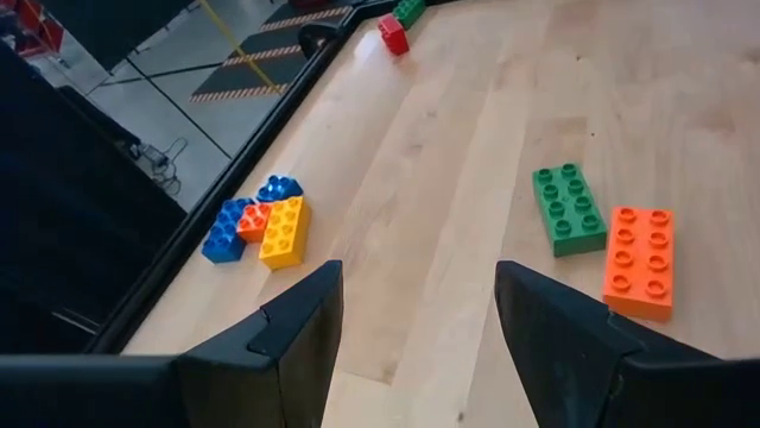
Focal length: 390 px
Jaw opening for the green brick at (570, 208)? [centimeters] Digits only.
3.2
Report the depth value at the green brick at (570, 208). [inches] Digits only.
9.9
